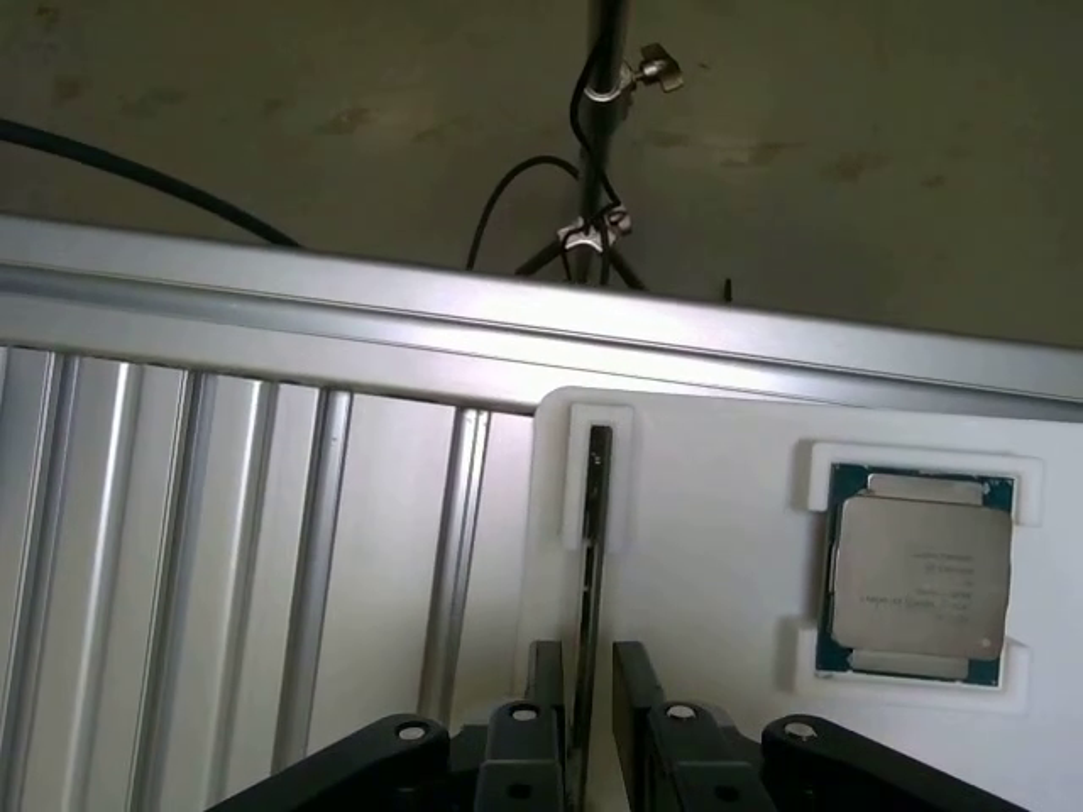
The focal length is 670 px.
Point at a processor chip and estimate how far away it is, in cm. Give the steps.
Location: (919, 542)
Edges: (908, 676), (925, 474)
Size in pixels = √((925 - 908)² + (676 - 474)²) = 203 px
True size ≈ 5.1 cm
Distance from the camera = focal length · true size / size in pixels = 670 · 5.1 / 203 = 16.8 cm
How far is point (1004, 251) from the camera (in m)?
1.040
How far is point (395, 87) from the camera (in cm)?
108.0
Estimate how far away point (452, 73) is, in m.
1.079
